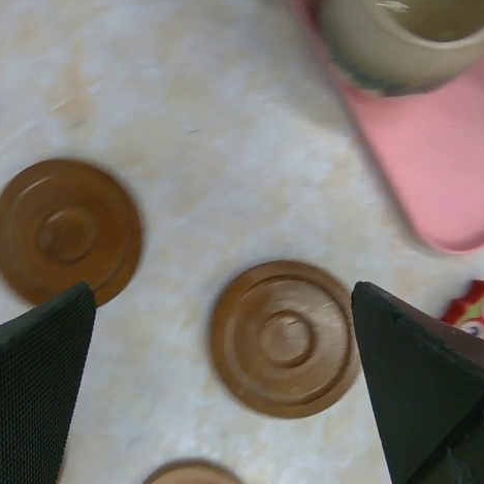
Q1. What would the camera-frame (x right, y down, z forward) coordinates of the beige cup be, in centimetres, if you shifted the origin to the gripper's fingertips?
A1. (9.4, -12.1, 7.8)

